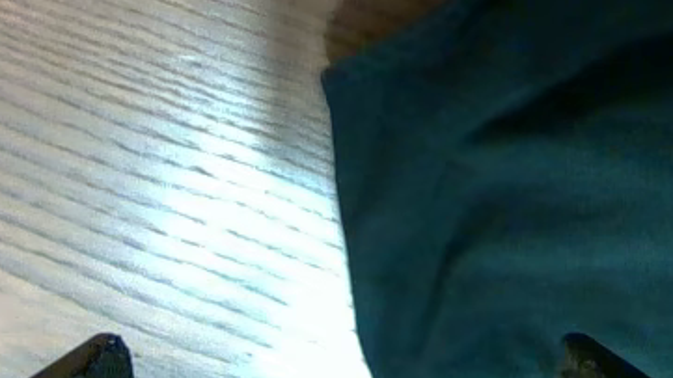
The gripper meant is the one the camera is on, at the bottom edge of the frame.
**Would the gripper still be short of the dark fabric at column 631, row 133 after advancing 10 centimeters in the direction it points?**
No.

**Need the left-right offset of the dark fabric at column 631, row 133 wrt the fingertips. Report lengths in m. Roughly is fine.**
It comes to 0.07 meters to the right.

